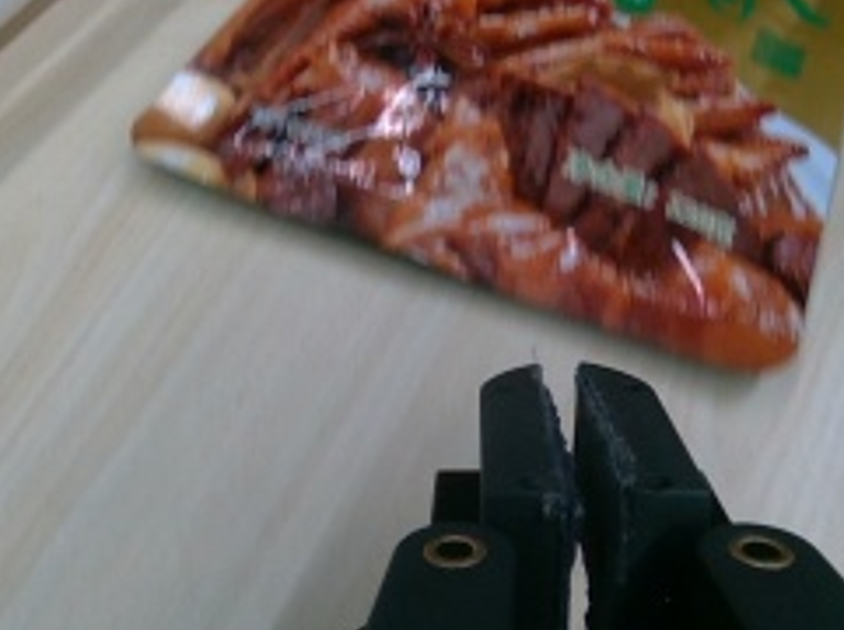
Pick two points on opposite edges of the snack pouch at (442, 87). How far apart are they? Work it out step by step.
True size ≈ 16.3 cm
Edges: (210, 38), (830, 171)
Size in pixels = √((830 − 210)² + (171 − 38)²) = 634 px
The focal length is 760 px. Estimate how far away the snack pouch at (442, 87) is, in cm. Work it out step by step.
Depth = focal length × true size ÷ size in pixels = 760 × 16.3 ÷ 634 = 19.5 cm
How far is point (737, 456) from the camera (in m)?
0.162
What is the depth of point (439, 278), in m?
0.177
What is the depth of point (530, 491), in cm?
7.8
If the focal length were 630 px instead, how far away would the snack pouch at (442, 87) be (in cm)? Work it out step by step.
Depth = focal length × true size ÷ size in pixels = 630 × 16.3 ÷ 634 = 16.2 cm
